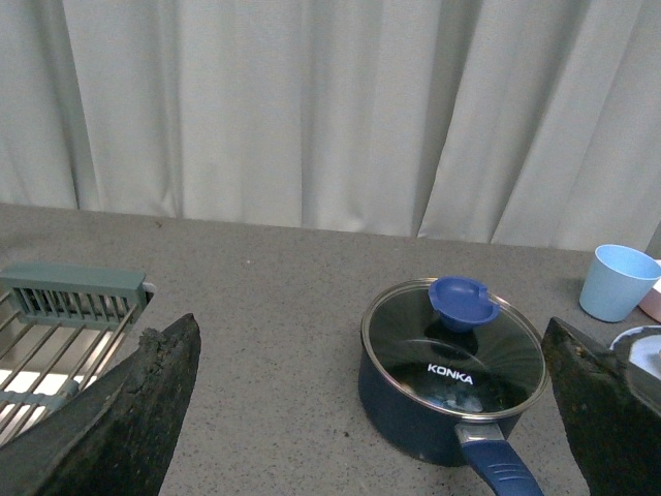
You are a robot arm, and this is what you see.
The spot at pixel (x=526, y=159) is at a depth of 23.9 inches.
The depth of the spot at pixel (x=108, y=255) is 24.2 inches.
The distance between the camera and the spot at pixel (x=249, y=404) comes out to 16.2 inches.
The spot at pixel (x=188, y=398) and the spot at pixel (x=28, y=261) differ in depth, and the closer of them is the spot at pixel (x=188, y=398).
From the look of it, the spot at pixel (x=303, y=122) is 24.2 inches from the camera.
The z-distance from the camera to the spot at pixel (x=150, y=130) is 25.0 inches.
